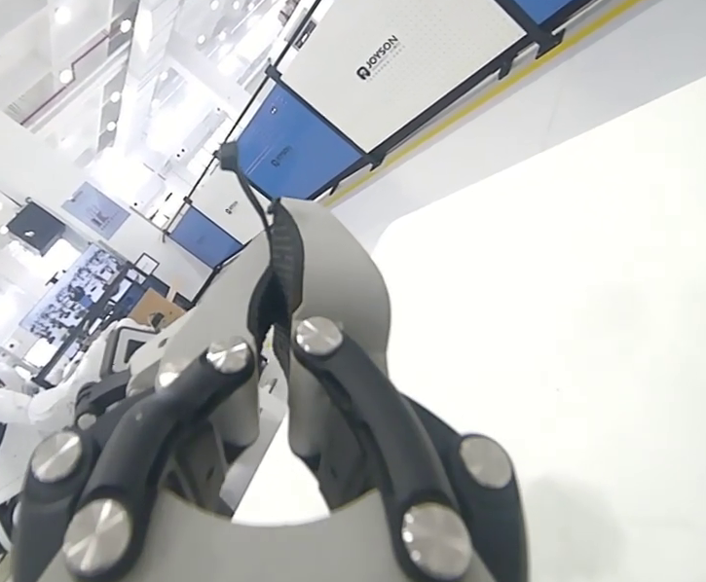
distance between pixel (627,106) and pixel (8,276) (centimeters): 723.8
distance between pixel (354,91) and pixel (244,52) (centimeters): 527.8
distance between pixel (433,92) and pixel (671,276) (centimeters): 264.6
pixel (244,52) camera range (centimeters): 690.8
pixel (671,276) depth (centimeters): 34.1
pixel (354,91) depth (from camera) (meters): 2.823
